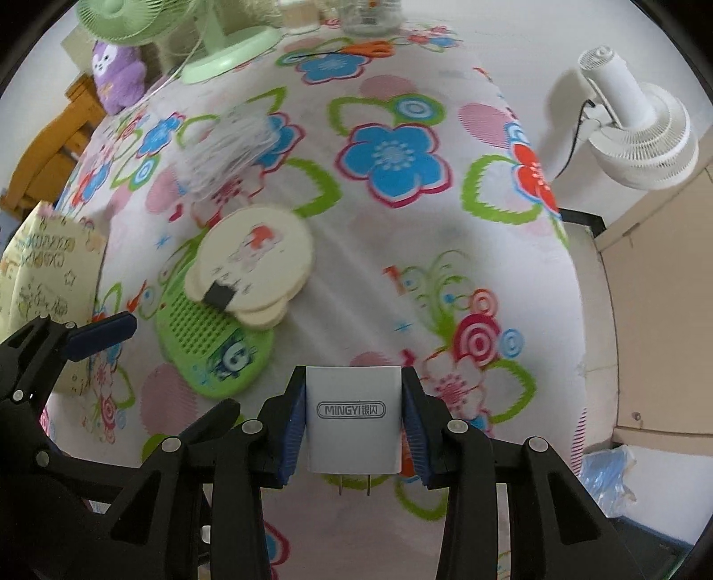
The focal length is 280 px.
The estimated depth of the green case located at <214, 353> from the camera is 0.144 meters.
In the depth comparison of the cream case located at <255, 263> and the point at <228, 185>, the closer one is the cream case located at <255, 263>.
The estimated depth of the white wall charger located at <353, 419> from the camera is 0.100 meters.
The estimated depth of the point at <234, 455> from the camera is 0.063 meters.
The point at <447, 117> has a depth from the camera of 0.182 meters.
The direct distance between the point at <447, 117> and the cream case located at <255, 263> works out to 0.193 meters.
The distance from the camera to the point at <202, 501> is 0.064 meters.
